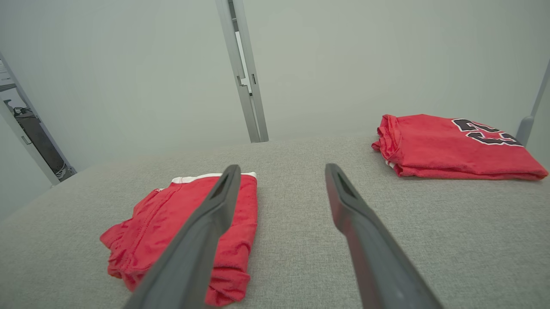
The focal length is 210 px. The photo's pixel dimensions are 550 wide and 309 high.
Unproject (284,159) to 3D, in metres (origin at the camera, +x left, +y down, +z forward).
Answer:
(-0.019, 0.011, 0.420)

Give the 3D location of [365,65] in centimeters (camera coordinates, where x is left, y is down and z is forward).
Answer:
(-29.6, -29.0, 69.3)

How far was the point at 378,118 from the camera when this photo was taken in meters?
0.767

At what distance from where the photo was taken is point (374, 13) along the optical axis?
62.3cm

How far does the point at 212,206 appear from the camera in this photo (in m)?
0.083

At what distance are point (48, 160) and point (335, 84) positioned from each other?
1.346 metres

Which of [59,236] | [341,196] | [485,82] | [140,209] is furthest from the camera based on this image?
[485,82]

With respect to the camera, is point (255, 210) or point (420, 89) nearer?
point (255, 210)

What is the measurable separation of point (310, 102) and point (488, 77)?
588 millimetres

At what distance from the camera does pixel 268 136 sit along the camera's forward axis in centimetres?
85.2

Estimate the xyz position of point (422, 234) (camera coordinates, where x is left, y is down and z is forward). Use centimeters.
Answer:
(-16.4, 9.0, 23.2)

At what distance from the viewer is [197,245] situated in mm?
68

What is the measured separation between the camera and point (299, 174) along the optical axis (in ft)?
1.196

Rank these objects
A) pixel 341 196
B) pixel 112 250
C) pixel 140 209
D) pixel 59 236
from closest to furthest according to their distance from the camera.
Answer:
1. pixel 341 196
2. pixel 112 250
3. pixel 140 209
4. pixel 59 236

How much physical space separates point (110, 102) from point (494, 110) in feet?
4.788

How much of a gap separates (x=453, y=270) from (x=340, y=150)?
0.259 m

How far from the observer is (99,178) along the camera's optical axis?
1.653ft

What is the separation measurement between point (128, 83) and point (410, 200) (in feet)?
3.223

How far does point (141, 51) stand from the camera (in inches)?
29.61

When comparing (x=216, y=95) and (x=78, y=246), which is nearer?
(x=78, y=246)

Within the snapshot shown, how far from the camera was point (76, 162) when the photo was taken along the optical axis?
1037mm

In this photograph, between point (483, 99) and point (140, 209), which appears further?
point (483, 99)

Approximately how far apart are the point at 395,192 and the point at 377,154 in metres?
0.110
